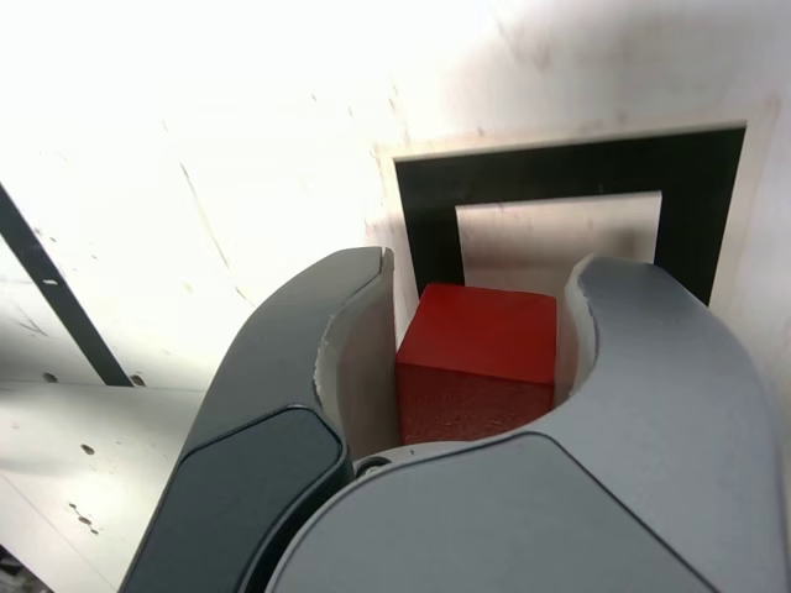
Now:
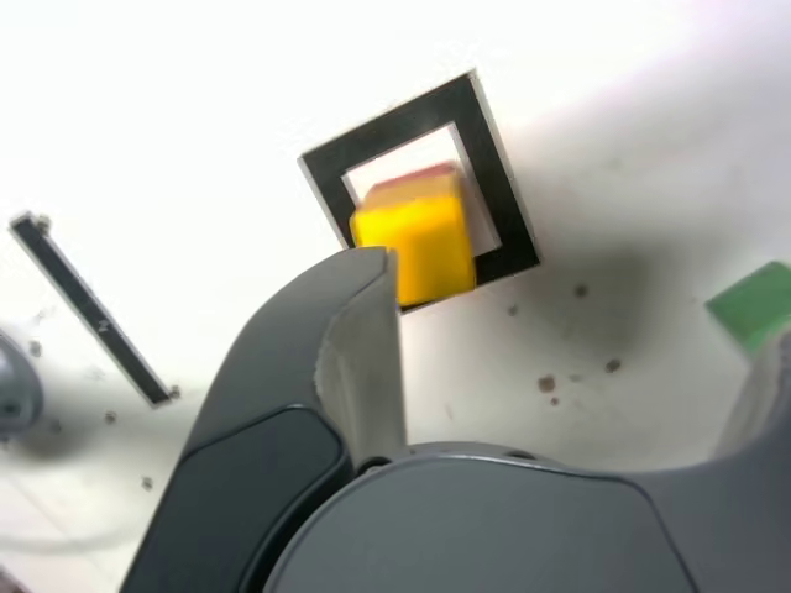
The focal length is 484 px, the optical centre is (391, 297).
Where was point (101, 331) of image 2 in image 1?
[46, 283]
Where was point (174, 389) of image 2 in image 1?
[136, 375]
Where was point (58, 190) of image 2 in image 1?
out of view
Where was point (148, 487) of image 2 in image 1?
[89, 450]
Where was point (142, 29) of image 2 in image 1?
out of view
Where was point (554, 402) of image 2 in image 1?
hidden
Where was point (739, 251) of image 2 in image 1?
out of view
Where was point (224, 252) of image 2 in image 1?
[236, 245]
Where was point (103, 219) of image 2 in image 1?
[60, 146]
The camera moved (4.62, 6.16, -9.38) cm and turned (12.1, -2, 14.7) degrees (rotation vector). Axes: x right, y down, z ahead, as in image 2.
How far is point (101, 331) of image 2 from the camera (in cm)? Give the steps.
In image 1: (46, 283)
Lens distortion: small
Without the rotation = (46, 283) rotated by (-12.1, 2, -14.7) degrees = (80, 472)
Disparity in y = 472 - 331 = 141 px
Pixels from centre = 472 - 297 = 175 px
Depth = (focal length × move down - pixels from centre × move ahead) / disparity = (484 × 6.16 - 175 × (-9.38)) / 141 = (2981.44 - (-1641.5)) / 141 = 4622.94 / 141 = 32.8 cm
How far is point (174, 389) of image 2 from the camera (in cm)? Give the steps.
In image 1: (136, 375)
Lens distortion: small
Without the rotation = (136, 375) rotated by (-12.1, 2, -14.7) degrees = (182, 547)
Disparity in y = 547 - 389 = 158 px
Pixels from centre = 547 - 297 = 250 px
Depth = (focal length × move down - pixels from centre × move ahead) / disparity = (484 × 6.16 - 250 × (-9.38)) / 158 = (2981.44 - (-2345)) / 158 = 5326.44 / 158 = 33.7 cm
